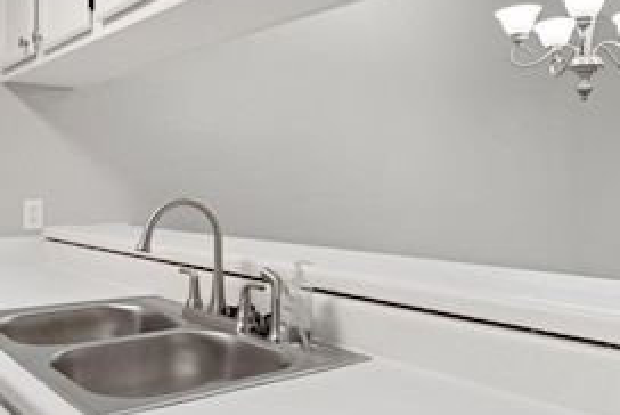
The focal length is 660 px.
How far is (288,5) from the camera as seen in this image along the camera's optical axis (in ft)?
4.94

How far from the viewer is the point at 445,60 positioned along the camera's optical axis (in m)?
3.92

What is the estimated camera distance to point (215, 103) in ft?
9.68

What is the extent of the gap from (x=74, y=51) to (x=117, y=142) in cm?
81

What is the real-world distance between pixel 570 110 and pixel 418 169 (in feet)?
5.59

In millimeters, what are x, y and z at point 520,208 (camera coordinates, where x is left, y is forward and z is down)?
(-1298, 4398, 6)

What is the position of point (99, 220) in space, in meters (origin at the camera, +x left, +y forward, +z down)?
(0.89, 2.66, 0.05)

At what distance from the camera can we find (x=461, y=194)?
13.1ft

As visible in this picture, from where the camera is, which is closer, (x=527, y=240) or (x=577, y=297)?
(x=577, y=297)

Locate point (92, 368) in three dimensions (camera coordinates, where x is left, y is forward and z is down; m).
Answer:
(0.45, 1.32, 0.33)

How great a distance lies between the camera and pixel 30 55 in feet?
6.96

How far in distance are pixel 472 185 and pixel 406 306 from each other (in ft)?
9.64

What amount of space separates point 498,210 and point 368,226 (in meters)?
1.11

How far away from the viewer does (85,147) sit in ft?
8.58

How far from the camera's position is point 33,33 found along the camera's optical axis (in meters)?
2.08

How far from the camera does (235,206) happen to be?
9.89ft

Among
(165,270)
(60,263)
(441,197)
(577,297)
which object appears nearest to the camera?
(577,297)

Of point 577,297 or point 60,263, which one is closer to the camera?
point 577,297

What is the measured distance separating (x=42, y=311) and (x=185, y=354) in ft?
1.48

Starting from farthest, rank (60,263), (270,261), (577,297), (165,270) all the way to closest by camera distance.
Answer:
(60,263), (165,270), (270,261), (577,297)

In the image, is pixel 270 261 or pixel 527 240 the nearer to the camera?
pixel 270 261

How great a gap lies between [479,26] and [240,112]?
1849 mm

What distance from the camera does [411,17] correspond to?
3740 millimetres
